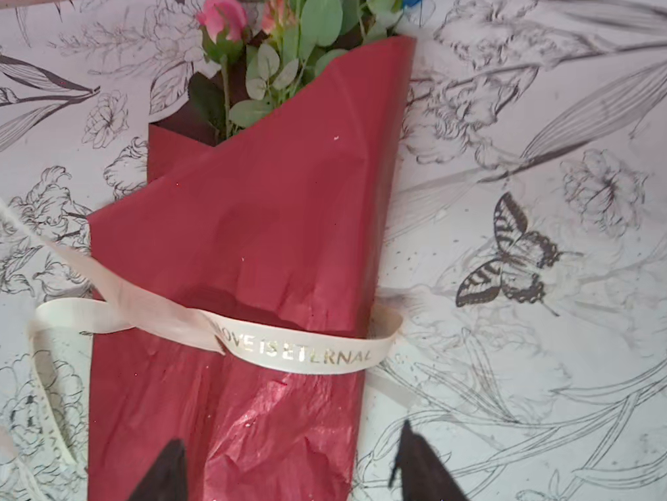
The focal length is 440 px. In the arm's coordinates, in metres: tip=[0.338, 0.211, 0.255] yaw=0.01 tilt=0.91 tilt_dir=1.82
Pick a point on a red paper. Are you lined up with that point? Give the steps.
Red paper: at (247, 231)
Going straight down, the gripper lands at: (385, 428)
Offset right in the picture ≈ -0.088 m
Offset up in the picture ≈ 0.128 m
Picture right, in the arm's axes = (cos(yaw), sin(yaw)) = (cos(0.01), sin(0.01)) = (1.000, 0.010)
Picture up, in the arm's axes = (-sin(yaw), cos(yaw)) = (-0.010, 1.000)
Move = offset right × picture right + offset up × picture up = -0.088 × (1.000, 0.010) + 0.128 × (-0.010, 1.000) = (-0.089, 0.127) m
New position = tip + move = (0.338, 0.211) + (-0.089, 0.127) = (0.249, 0.338) m
Length of the move = √((-0.089)² + 0.127²) = 0.155 m
Lined up (within 0.02 m)? 0.155 ≥ 0.02, so no
